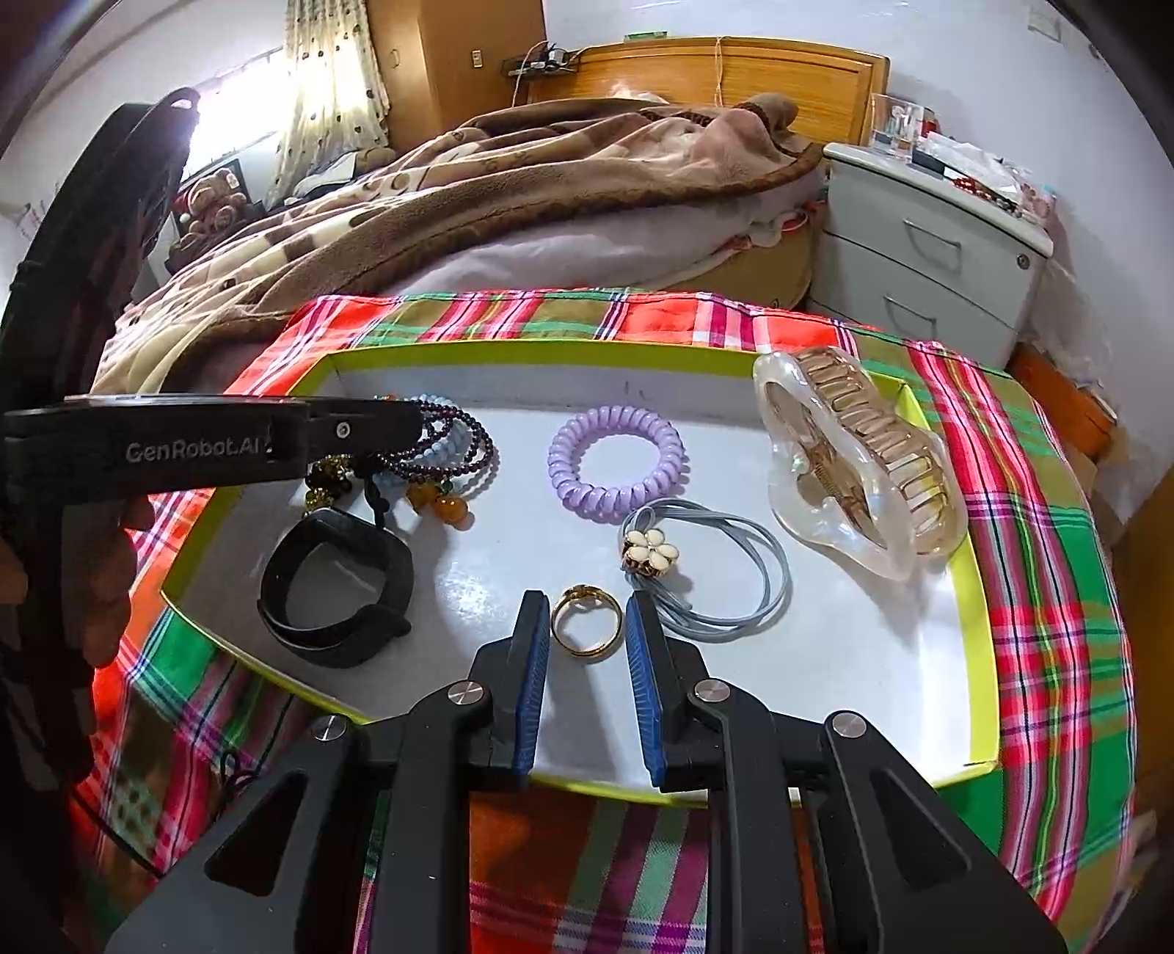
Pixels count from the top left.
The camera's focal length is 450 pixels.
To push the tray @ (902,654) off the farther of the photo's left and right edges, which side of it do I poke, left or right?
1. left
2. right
2.

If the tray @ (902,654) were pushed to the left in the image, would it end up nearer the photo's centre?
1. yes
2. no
1.

